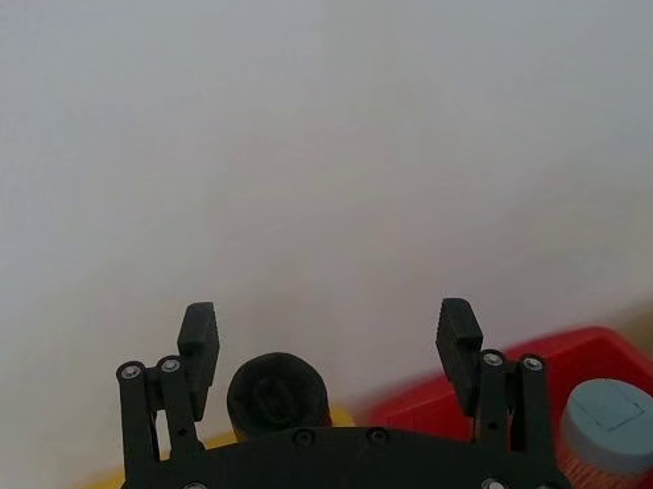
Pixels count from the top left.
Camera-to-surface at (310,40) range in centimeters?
20.8

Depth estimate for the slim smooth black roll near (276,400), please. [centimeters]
21.1

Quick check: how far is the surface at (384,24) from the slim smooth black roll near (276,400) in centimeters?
15.8

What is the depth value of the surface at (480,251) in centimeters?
29.2

